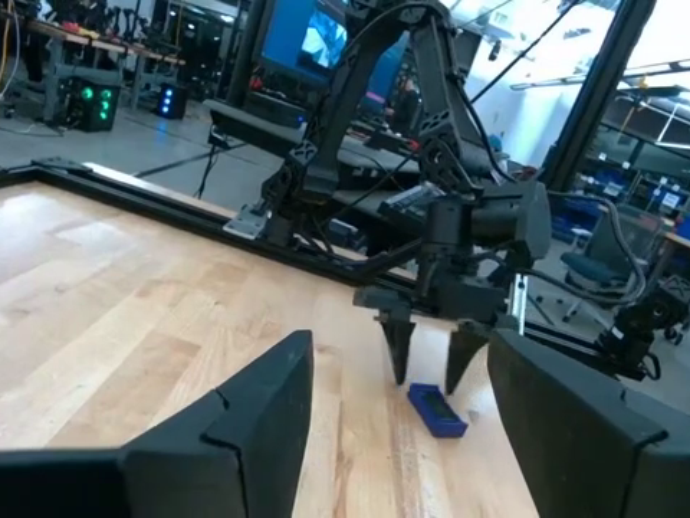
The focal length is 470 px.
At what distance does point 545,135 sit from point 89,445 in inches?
204.18

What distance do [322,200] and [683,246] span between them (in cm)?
418.3

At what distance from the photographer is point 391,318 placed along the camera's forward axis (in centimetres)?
48.9

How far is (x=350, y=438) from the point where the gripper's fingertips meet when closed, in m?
0.308

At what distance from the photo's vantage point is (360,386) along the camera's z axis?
466mm

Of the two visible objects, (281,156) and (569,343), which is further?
(281,156)

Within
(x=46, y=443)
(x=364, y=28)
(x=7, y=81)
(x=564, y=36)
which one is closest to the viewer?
(x=46, y=443)

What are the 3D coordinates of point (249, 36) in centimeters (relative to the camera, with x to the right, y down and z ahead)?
(-22.3, -52.0, 109.6)

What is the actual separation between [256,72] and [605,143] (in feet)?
16.795

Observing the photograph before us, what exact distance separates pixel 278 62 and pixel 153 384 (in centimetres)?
90.5

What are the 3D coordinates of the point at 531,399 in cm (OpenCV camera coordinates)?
(3.4, 2.6, 8.3)

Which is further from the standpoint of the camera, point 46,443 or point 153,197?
point 153,197

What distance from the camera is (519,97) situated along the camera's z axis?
485.6cm

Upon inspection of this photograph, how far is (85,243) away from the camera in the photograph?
55.1 cm

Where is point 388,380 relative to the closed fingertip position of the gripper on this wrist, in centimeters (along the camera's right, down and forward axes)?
(3.4, 11.0, 38.7)

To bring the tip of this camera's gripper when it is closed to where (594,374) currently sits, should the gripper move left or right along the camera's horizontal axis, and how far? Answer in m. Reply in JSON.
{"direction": "right", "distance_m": 0.030}

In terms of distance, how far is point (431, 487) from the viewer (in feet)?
1.195

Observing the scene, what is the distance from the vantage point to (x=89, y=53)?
4.689m

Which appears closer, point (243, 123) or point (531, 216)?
point (531, 216)

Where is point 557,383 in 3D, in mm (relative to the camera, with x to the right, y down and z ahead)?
(35, 20, 75)

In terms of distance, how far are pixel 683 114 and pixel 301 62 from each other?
5.255 metres

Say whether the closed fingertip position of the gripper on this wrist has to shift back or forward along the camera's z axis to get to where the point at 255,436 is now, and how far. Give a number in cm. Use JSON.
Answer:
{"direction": "back", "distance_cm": 4.4}

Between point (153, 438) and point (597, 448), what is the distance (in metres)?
0.062

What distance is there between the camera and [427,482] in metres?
0.368

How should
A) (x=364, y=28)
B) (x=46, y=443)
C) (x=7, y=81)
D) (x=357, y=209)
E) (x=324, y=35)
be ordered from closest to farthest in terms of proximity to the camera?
(x=46, y=443) → (x=364, y=28) → (x=357, y=209) → (x=324, y=35) → (x=7, y=81)

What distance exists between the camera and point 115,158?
3.964 m

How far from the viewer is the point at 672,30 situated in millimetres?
4400
